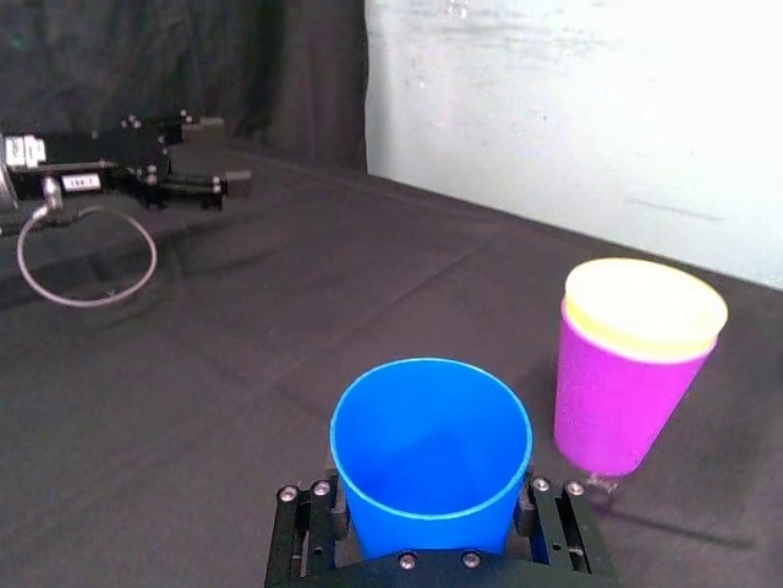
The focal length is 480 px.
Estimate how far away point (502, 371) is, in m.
0.306
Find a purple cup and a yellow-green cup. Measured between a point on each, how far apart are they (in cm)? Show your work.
Purple cup: pixel (617, 404), depth ≈ 20.5 cm
Yellow-green cup: pixel (645, 305), depth ≈ 20.0 cm
Difference across the image ≈ 4.4 cm
Depth difference = 20.5 - 20.0 = 0.5 cm
Distance = sqrt(difference across the image^2 + depth difference^2) = sqrt(4.4^2 + 0.5^2) = 4.4 cm
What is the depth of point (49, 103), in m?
0.647
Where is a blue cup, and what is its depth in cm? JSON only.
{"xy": [430, 448], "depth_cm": 18.2}
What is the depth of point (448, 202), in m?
0.556
